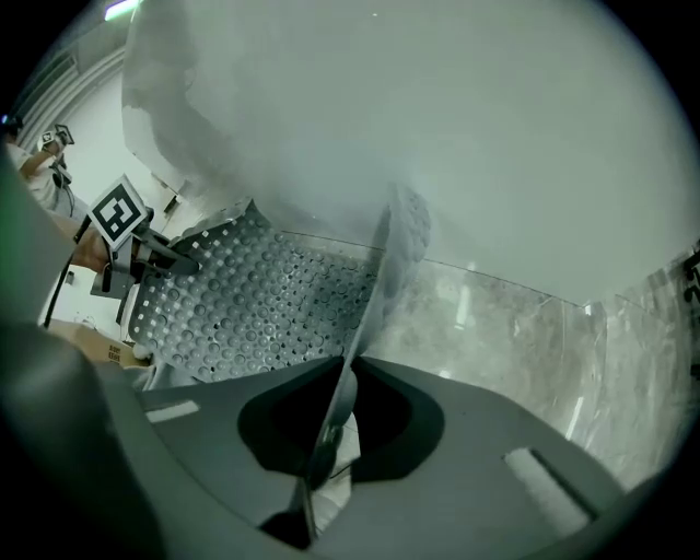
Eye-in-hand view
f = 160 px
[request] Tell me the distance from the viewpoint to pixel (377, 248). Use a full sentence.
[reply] Looking through the camera, pixel (377, 248) is about 0.337 m away.
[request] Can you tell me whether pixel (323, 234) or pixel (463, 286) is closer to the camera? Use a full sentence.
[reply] Pixel (323, 234) and pixel (463, 286) differ in depth, and the closer of them is pixel (463, 286).
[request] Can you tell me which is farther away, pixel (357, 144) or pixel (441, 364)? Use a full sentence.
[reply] Measured from the camera, the farther of pixel (357, 144) and pixel (441, 364) is pixel (441, 364).
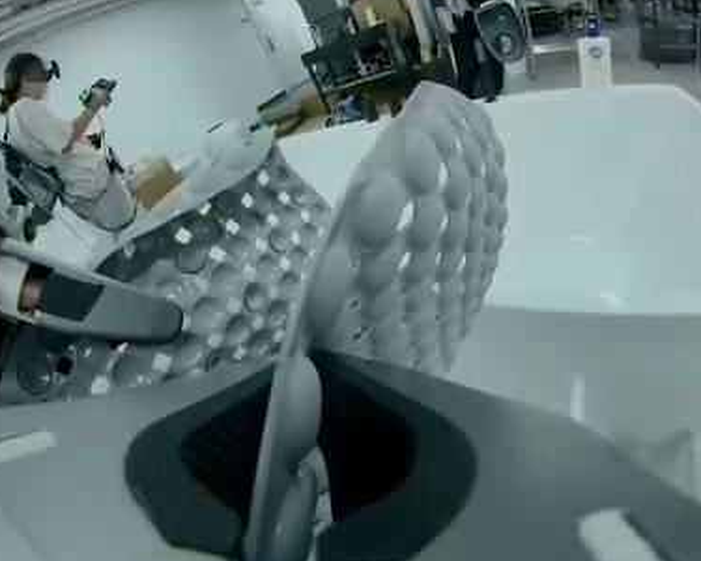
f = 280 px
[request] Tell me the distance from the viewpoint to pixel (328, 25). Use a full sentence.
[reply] Looking through the camera, pixel (328, 25) is about 2.312 m away.
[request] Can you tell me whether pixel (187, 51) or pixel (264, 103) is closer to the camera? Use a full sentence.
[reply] Pixel (187, 51) and pixel (264, 103) differ in depth, and the closer of them is pixel (187, 51).
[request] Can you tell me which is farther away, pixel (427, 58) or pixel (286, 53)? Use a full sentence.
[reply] Measured from the camera, the farther of pixel (427, 58) and pixel (286, 53) is pixel (286, 53).
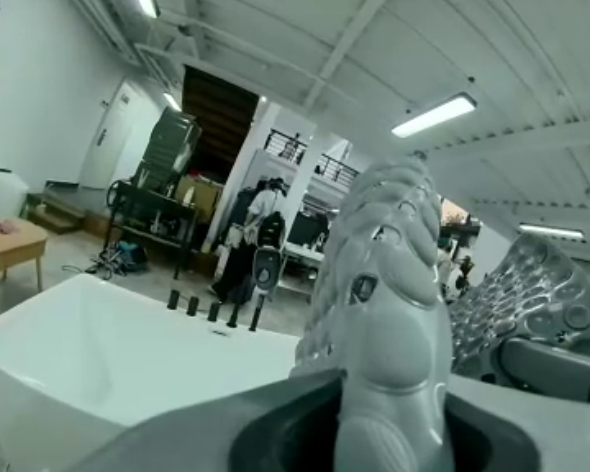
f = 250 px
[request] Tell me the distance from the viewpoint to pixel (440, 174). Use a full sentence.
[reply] Looking through the camera, pixel (440, 174) is about 3.675 m away.
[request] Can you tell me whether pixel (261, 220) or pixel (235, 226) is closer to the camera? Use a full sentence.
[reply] Pixel (261, 220) and pixel (235, 226) differ in depth, and the closer of them is pixel (261, 220).
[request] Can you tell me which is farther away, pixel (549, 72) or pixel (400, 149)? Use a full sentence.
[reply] Measured from the camera, the farther of pixel (549, 72) and pixel (400, 149) is pixel (400, 149).
